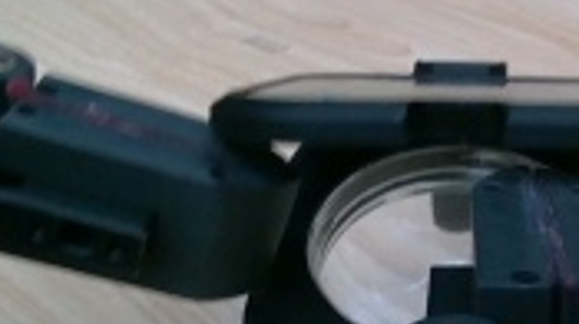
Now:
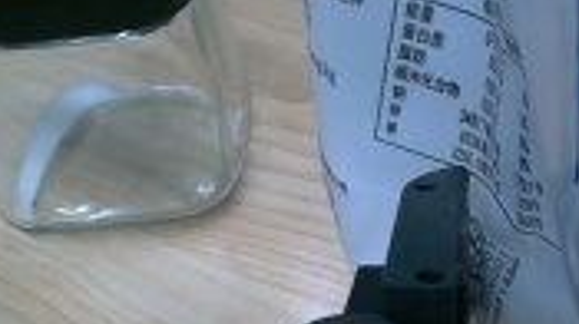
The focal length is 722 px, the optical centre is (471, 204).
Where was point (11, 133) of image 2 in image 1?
out of view
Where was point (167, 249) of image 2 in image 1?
out of view
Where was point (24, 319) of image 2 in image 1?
out of view
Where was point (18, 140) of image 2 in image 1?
out of view
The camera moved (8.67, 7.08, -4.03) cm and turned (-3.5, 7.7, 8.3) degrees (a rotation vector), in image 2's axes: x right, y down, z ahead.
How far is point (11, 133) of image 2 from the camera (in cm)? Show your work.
Same point in image 1: out of view, so can't triangulate
Depth: about 18.3 cm
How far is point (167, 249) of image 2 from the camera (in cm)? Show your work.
Same point in image 1: out of view, so can't triangulate
Depth: about 20.9 cm
